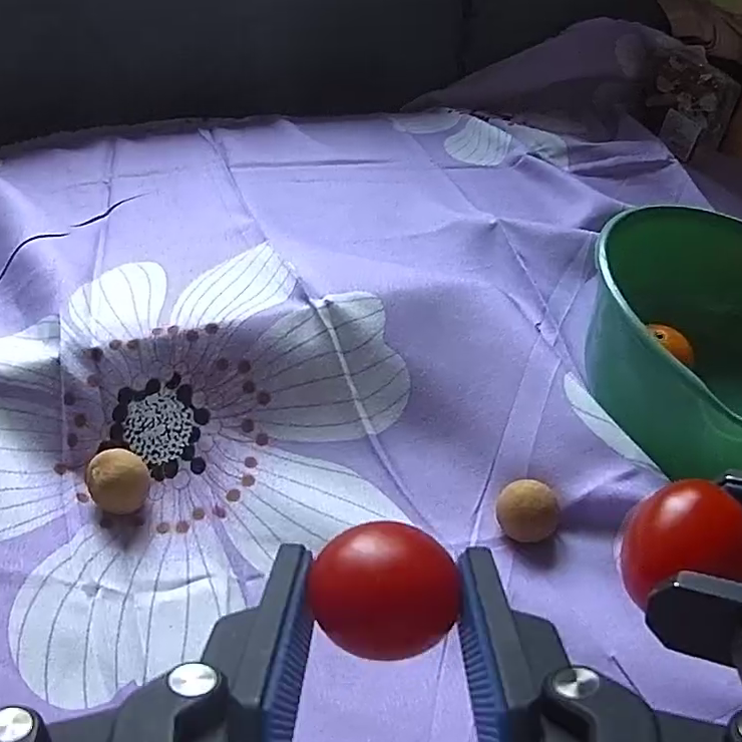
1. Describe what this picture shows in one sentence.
A gripper holds a round red object above a purple floral cloth, with two light-brown balls on the cloth, a green container holding something orange on the right, and another red object at a second gripper beside it.
2. Compare the depth of the object at (129, 26) and the red tomato at (383, 590). Which is farther?
The object at (129, 26).
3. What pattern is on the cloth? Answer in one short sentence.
The cloth has large white flowers with dark-dotted centres.
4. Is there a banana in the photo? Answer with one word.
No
5. Tell me if the red tomato at (383, 590) would slide into a 40 millimeters opening without touching the sides. True or false?
True.
